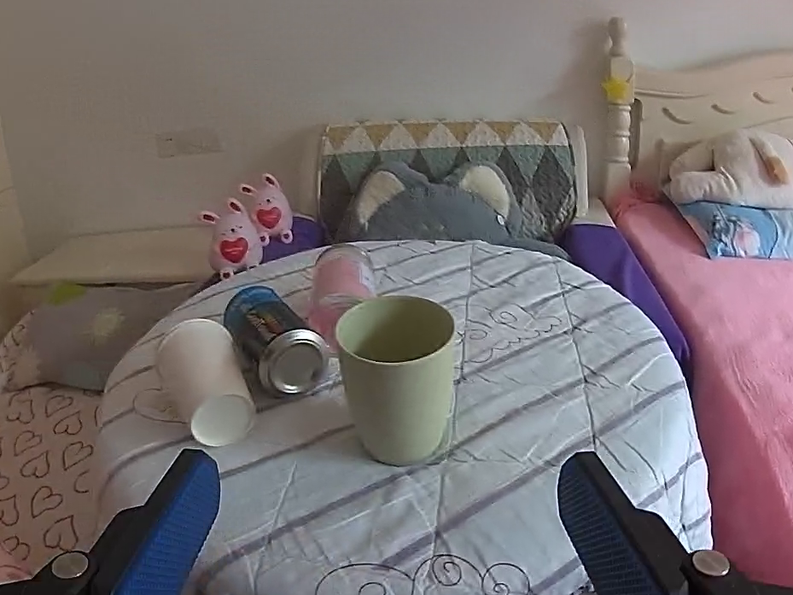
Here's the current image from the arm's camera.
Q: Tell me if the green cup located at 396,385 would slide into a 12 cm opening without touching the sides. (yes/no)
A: yes
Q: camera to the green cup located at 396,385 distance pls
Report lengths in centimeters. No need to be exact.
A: 32 cm
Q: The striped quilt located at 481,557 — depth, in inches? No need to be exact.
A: 11 in
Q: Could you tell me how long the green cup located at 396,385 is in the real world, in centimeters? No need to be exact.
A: 12 cm
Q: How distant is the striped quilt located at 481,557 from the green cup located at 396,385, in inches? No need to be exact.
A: 5 in
